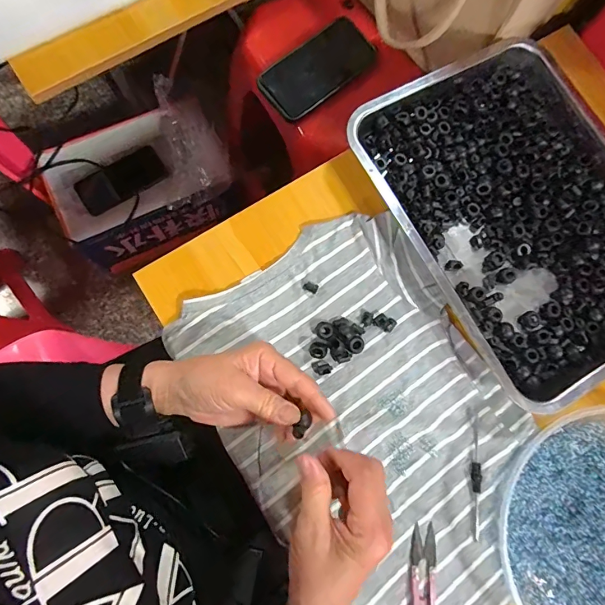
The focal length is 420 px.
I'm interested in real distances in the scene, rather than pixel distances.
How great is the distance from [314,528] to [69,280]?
2.856 ft

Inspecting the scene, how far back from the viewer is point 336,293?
0.43 m

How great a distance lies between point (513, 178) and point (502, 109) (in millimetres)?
86

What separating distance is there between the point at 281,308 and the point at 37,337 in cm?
27.1

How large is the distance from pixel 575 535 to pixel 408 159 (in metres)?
0.39

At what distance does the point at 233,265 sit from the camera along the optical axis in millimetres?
436

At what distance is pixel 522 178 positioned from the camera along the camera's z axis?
17.48 inches

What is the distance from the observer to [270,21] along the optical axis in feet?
1.88

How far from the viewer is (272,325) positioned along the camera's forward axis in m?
0.42

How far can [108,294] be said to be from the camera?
94.9 centimetres

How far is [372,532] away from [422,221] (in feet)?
0.95

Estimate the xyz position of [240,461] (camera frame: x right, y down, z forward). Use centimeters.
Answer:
(-5.9, 15.0, 39.6)

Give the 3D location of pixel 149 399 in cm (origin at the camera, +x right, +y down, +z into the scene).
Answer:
(-13.4, 8.5, 36.6)

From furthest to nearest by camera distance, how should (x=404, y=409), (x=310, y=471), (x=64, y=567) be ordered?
1. (x=404, y=409)
2. (x=310, y=471)
3. (x=64, y=567)

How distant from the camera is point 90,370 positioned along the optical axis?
1.263 feet

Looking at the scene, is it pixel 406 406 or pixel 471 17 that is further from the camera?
pixel 471 17

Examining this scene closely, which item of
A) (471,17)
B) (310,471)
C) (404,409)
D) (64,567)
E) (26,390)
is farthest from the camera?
(471,17)

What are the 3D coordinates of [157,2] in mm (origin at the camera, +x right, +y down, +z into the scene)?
(-190, -393, 534)

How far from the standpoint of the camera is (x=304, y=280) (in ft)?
1.40

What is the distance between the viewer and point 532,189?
1.456ft

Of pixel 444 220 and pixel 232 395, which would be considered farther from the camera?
pixel 444 220

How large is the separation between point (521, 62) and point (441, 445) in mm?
434
